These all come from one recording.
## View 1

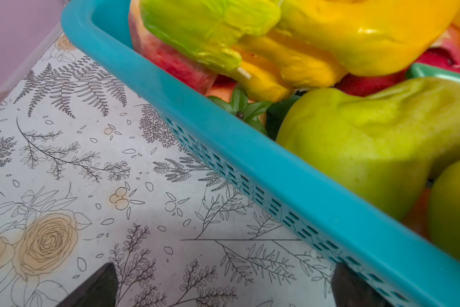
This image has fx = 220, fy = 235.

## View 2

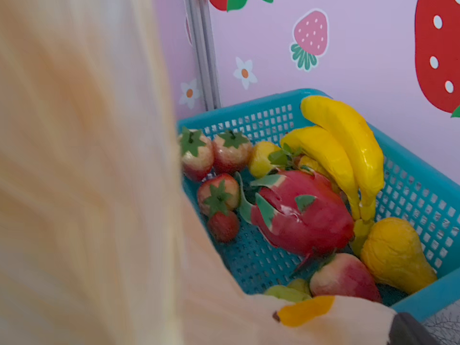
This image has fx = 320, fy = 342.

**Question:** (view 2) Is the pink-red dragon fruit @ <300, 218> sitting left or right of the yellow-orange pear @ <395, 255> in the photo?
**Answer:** left

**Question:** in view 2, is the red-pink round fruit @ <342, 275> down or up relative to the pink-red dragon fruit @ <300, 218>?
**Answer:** down

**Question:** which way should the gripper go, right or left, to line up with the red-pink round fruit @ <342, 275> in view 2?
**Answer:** right

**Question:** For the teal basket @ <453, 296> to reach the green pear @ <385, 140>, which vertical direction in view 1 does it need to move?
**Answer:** up

